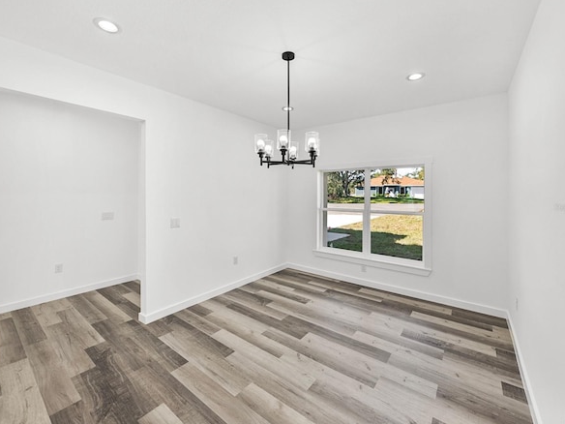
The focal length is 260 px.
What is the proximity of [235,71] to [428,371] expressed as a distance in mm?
3314

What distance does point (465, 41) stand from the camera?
2.03 m

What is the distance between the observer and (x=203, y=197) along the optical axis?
3610mm

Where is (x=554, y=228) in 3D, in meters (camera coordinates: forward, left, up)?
(1.39, -1.47, -0.09)

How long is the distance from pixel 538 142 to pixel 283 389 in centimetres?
254

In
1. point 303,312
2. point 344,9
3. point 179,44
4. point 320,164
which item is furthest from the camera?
point 320,164

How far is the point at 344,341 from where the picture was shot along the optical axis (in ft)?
8.83

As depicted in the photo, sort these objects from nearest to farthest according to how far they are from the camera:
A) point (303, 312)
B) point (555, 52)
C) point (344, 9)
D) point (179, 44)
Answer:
point (555, 52), point (344, 9), point (179, 44), point (303, 312)

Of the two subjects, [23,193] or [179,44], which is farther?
[23,193]

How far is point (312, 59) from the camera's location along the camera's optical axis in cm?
233

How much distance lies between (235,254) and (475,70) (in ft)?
12.3

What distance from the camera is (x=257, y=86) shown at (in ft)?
9.66

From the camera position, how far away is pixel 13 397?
1.89 m

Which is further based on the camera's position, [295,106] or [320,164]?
[320,164]

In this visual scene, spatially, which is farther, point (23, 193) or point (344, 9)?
point (23, 193)

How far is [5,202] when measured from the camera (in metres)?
3.19

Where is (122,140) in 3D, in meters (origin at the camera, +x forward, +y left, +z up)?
(4.23, 2.67, 1.19)

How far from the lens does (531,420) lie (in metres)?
1.74

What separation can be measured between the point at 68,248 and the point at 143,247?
1678 millimetres

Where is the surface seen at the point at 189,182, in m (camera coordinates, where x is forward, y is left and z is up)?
(3.42, 1.25, 0.40)

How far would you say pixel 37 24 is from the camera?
1.85m

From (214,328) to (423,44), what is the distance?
134 inches

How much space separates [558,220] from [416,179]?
2.64 m
